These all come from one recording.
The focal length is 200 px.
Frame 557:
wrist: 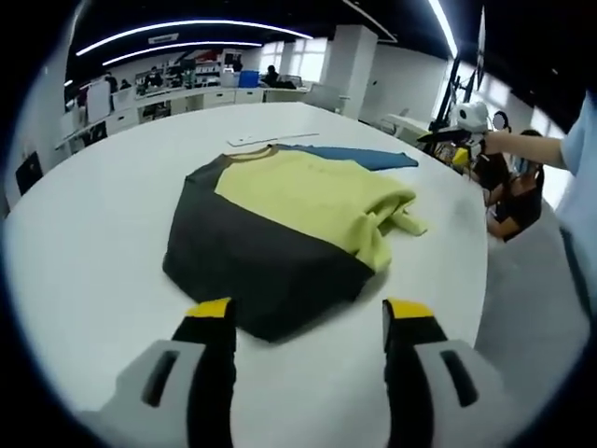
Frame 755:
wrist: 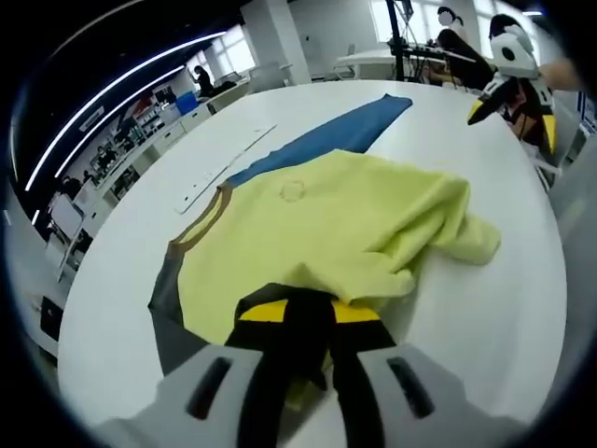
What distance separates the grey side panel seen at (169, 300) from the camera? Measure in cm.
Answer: 17.8
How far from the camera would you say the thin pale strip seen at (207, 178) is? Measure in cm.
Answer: 34.4
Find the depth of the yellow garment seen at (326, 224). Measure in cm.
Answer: 19.0
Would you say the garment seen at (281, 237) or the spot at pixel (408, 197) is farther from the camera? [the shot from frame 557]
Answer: spot at pixel (408, 197)
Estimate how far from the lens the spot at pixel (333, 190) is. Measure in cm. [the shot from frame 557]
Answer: 31.6
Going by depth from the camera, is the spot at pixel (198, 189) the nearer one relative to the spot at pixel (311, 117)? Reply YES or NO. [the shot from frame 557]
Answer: YES
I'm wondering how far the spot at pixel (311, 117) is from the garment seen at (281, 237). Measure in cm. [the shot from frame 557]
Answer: 76.4
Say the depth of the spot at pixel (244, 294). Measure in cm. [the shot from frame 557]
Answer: 15.5
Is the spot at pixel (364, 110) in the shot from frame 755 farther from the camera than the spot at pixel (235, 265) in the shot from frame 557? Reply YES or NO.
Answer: YES
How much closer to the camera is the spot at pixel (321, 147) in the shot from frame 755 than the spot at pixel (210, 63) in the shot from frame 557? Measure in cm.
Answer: 360.0
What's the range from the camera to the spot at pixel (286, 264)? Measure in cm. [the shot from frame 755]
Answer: 17.3
